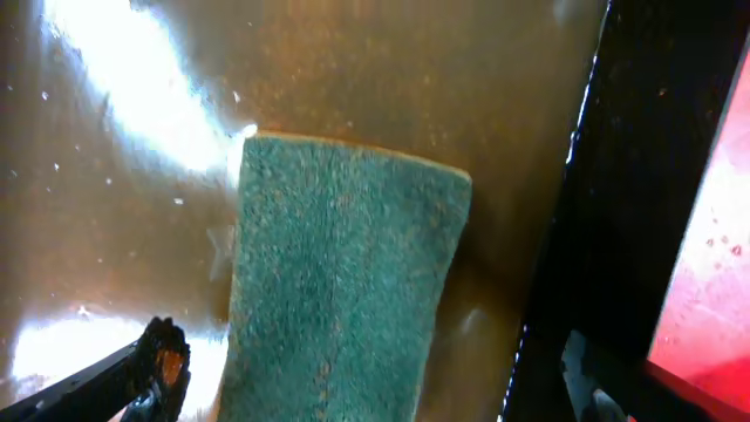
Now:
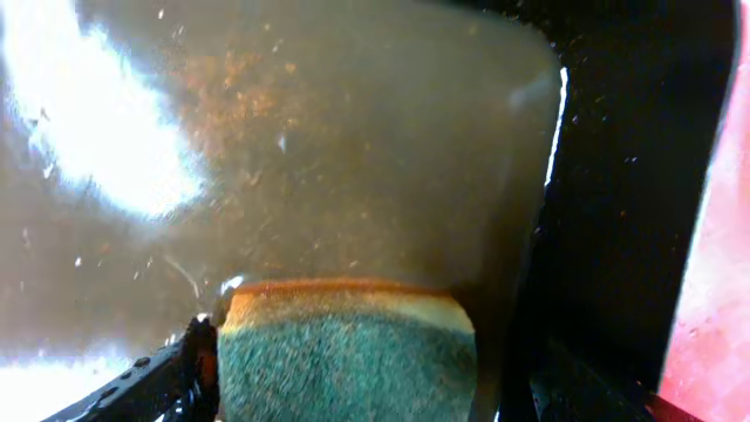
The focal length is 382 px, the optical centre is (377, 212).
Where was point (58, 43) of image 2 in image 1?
out of view
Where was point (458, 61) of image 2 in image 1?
out of view
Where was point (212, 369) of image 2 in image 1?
on the gripper
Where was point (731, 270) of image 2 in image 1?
out of view
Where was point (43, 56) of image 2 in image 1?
out of view
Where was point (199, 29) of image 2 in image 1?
out of view
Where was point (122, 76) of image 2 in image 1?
out of view
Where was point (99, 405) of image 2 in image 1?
on the gripper
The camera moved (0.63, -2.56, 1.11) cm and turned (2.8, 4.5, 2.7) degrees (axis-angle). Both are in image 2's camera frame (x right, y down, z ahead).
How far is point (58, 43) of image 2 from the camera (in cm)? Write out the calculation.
In image 1: out of view, so can't triangulate
Depth ≈ 8.9 cm
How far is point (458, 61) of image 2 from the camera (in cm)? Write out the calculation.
In image 1: out of view, so can't triangulate
Depth ≈ 10.4 cm
